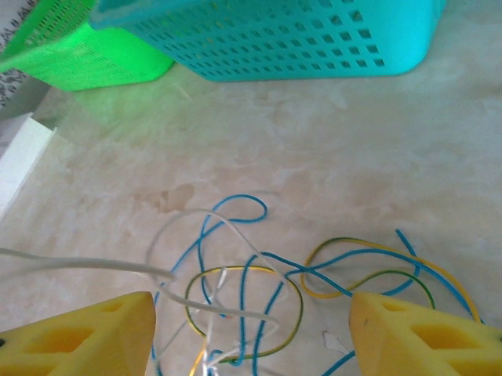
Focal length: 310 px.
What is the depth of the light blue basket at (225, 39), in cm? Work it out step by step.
Physical size ≈ 19.9 cm
Opposite edges: (146, 40), (430, 40)
Size in the image = 430 - 146 = 284 px
Distance from the camera = focal length * physical size / size in the image = 310 * 19.9 / 284 = 21.7 cm
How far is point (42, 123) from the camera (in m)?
0.537
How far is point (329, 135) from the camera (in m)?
0.200
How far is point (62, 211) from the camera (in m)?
0.347
